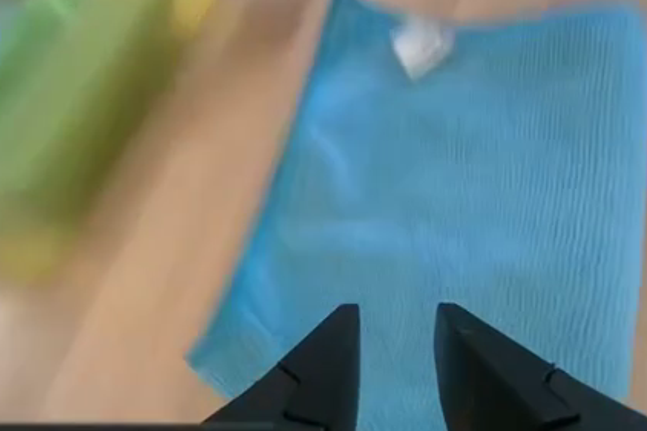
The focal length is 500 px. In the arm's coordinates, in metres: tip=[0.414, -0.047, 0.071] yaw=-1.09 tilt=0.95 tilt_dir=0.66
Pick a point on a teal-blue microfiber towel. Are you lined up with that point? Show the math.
Teal-blue microfiber towel: at (459, 189)
Spot straight below the gripper: (433, 417)
Error right in the image ≈ 0.020 m
Error up in the image ≈ 0.091 m
Image right, in the arm's axes = (cos(yaw), sin(yaw)) = (cos(-1.09), sin(-1.09)) = (0.462, -0.887)
Image up, in the arm's axes = (-sin(yaw), cos(yaw)) = (0.887, 0.462)
Move = error right * image right + error up * image up = 0.020 * (0.462, -0.887) + 0.091 * (0.887, 0.462) = (0.090, 0.024) m
New position = tip + move = (0.414, -0.047) + (0.090, 0.024) = (0.504, -0.023) m
Distance to move = sqrt(0.090^2 + 0.024^2) = 0.093 m
Lined up (within 0.02 m)? 0.093 >= 0.02, so no
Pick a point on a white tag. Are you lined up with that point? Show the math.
White tag: at (422, 39)
Spot straight below the gripper: (433, 417)
Error right in the image ≈ 0.014 m (measured parallel to the ground, though from here the point appears left of the landing spot)
Error up in the image ≈ 0.184 m
Image right, in the arm's axes = (cos(yaw), sin(yaw)) = (cos(-1.09), sin(-1.09)) = (0.462, -0.887)
Image up, in the arm's axes = (-sin(yaw), cos(yaw)) = (0.887, 0.462)
Move = error right * image right + error up * image up = 0.014 * (0.462, -0.887) + 0.184 * (0.887, 0.462) = (0.170, 0.073) m
New position = tip + move = (0.414, -0.047) + (0.170, 0.073) = (0.584, 0.026) m
Distance to move = sqrt(0.170^2 + 0.073^2) = 0.185 m
Lined up (within 0.02 m)? 0.185 >= 0.02, so no
